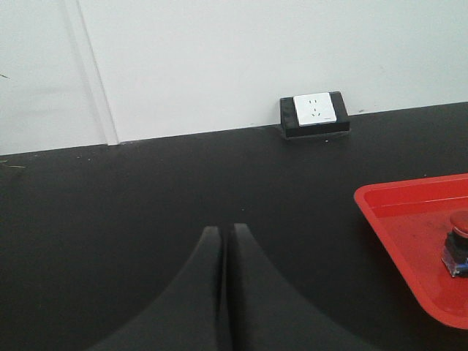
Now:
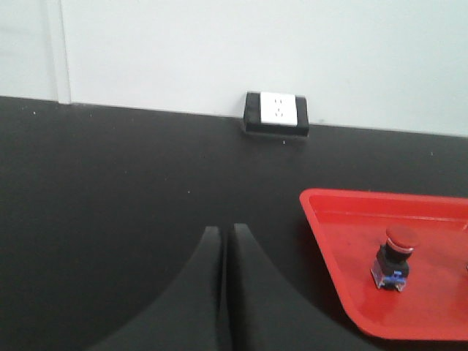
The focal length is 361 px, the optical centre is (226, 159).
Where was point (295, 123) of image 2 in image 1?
[334, 119]
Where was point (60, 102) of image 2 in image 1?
[109, 144]
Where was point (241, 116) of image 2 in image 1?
[279, 123]
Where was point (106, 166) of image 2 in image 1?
[162, 197]
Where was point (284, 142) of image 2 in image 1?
[327, 140]
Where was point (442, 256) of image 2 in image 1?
out of view
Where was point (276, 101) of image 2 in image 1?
[310, 102]
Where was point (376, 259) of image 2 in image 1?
[445, 248]
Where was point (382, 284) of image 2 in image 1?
[457, 272]
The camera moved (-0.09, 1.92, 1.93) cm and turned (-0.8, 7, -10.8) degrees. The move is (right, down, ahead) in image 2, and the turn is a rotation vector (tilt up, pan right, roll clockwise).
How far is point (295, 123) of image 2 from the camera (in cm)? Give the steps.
In image 1: (334, 119)
Lens distortion: small
With the camera's turn undone = (334, 119) rotated by (0.8, -7, 10.8) degrees = (294, 131)
Parallax in y = 131 - 123 = 8 px, too small to triangulate
Estimated depth ≈ 83.1 cm
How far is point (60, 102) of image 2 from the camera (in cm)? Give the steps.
In image 1: (109, 144)
Lens distortion: small
With the camera's turn undone = (109, 144) rotated by (0.8, -7, 10.8) degrees = (64, 111)
Parallax in y = 111 - 102 = 9 px, too small to triangulate
Estimated depth ≈ 85.8 cm
